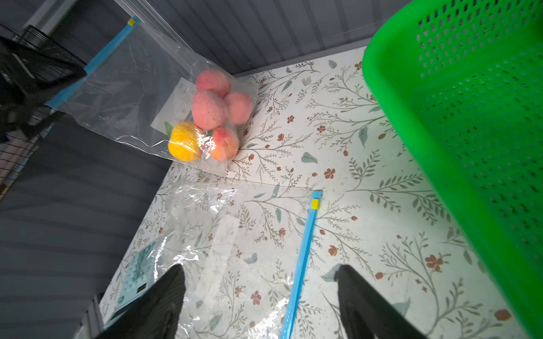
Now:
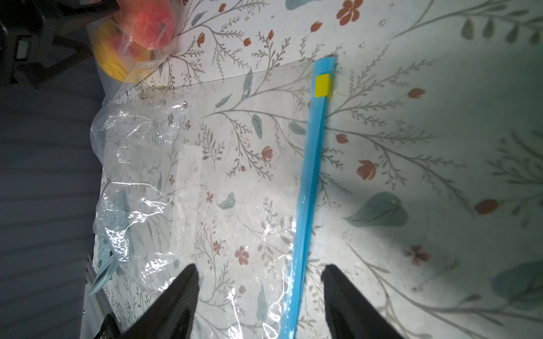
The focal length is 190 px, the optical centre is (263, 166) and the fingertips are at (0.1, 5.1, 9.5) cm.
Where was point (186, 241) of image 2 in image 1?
[213, 285]
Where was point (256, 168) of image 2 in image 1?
[274, 239]
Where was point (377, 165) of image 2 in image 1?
[337, 249]
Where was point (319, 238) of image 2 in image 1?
[306, 287]
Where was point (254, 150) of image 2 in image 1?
[274, 228]
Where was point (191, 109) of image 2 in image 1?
[236, 194]
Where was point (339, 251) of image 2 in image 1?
[317, 295]
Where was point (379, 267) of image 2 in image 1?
[336, 306]
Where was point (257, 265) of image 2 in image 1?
[266, 305]
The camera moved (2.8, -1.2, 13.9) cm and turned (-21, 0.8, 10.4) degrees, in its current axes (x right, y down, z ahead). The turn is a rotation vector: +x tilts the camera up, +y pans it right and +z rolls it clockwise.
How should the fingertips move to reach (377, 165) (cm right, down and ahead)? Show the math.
Match in image 1: (337, 249)
Lens distortion: small
Corrected for the turn = (337, 249) rotated by (21, -0.8, -10.4) degrees = (335, 162)
Shift in x = 335 - 377 = -42 px
Pixels from centre = 335 - 263 = 72 px
Depth = (focal length * move right - pixels from centre * move ahead) / shift = (190 * 2.8 - 72 * 13.9) / (-42) = (532 - 1000.8) / (-42) = -468.8 / (-42) = 11.2 cm
Right of the camera = (x - centre x) * depth / focal length = (377 - 263) * 11.2 / 190 = 6.7 cm
Down from the camera = (y - centre y) * depth / focal length = (165 - 166) * 11.2 / 190 = -0.1 cm
From the fingertips = (right, down, depth) - fingertips = (6.7, -0.1, 11.2) - (0.1, 5.1, 9.5) = (6.6, -5.2, 1.7) cm
Would closing now pinch that exact spot? no
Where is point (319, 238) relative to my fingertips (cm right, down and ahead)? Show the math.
Match in image 1: (306, 287)
Lens distortion: small, but non-square pixels can throw off triangulation
Depth by eye ≈ 13.7 cm
Right of the camera ≈ 4.0 cm
Down from the camera ≈ 4.9 cm
From the fingertips = (right, down, depth) - fingertips = (4.0, 4.9, 13.7) - (0.1, 5.1, 9.5) = (3.9, -0.2, 4.2) cm
Would closing now pinch that exact spot? no
